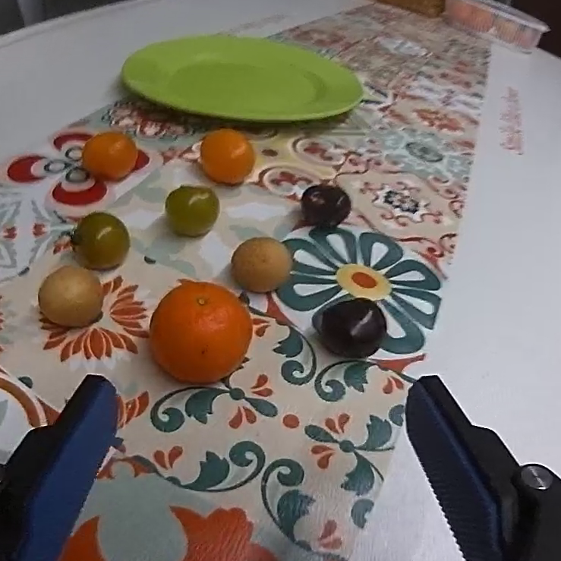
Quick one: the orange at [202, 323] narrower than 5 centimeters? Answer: yes
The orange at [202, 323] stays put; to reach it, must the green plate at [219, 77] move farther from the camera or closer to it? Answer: closer
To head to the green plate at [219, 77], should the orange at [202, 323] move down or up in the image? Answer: up
